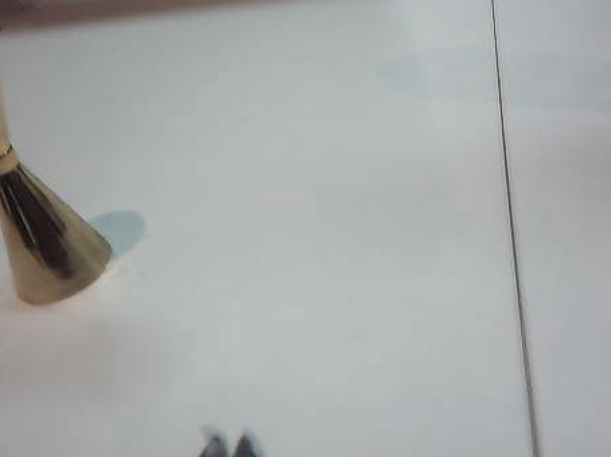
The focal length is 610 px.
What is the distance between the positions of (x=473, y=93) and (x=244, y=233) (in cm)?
18.0

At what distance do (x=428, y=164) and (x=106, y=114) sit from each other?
0.260 meters

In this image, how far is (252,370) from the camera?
0.255 m

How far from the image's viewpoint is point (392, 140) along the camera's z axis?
1.211 feet

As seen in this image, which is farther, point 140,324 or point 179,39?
point 179,39

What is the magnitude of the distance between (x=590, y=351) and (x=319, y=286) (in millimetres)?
113

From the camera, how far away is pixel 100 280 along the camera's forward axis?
0.318 m

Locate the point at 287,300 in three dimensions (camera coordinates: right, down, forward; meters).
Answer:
(-0.008, 0.033, 0.282)

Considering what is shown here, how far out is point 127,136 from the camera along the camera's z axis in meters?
0.434

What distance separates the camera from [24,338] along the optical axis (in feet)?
0.967

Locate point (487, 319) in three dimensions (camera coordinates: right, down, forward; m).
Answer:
(0.074, 0.037, 0.253)

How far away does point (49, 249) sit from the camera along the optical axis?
0.986 feet

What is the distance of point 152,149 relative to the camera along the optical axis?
1.350ft

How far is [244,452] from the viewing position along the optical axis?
228 millimetres

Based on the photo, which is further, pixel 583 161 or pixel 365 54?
pixel 365 54

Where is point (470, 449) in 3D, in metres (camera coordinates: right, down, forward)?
(0.056, 0.075, 0.213)

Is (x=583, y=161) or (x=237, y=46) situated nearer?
(x=583, y=161)

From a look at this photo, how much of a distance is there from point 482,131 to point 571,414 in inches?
7.38

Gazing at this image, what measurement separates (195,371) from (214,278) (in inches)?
2.16

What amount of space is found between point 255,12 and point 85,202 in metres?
0.290

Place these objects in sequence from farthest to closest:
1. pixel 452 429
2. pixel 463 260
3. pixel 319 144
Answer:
pixel 319 144 → pixel 463 260 → pixel 452 429

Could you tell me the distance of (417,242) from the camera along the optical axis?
0.296 meters

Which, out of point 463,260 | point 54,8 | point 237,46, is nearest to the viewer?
point 463,260
